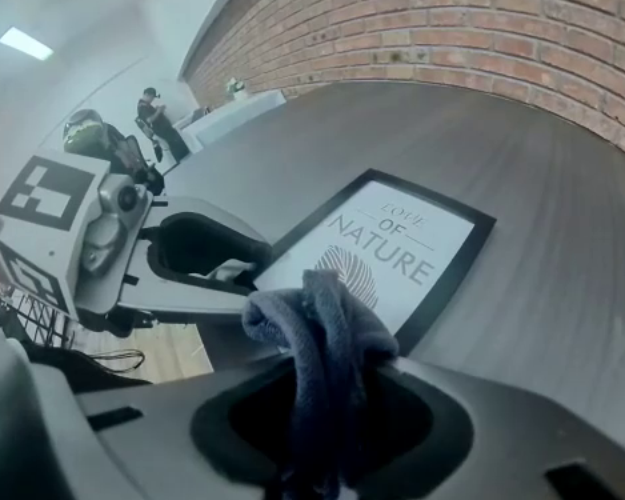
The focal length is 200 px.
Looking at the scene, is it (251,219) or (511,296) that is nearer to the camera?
(511,296)

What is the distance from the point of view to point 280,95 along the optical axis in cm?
109.0

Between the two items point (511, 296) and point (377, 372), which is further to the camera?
point (511, 296)

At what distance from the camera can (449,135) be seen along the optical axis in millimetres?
259

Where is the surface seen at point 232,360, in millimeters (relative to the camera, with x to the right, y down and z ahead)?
(-69, 92, 152)

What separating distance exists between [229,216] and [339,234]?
4.08 inches

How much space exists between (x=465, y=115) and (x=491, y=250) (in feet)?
1.146

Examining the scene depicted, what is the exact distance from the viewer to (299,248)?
0.643ft

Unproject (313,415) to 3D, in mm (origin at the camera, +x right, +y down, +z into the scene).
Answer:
(-1, 71, 72)

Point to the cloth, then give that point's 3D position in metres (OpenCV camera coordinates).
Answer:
[316, 316], at (0.002, 0.030, 0.088)

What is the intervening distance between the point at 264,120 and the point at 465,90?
2.032 ft

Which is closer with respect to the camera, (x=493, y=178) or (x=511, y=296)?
(x=511, y=296)

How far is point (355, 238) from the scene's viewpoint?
0.183 meters

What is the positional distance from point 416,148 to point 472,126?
0.492 ft

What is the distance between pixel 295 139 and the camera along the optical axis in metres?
0.398

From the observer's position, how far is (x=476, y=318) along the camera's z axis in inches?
4.43

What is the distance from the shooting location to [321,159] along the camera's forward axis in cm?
30.8

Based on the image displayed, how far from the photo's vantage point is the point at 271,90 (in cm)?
114.6
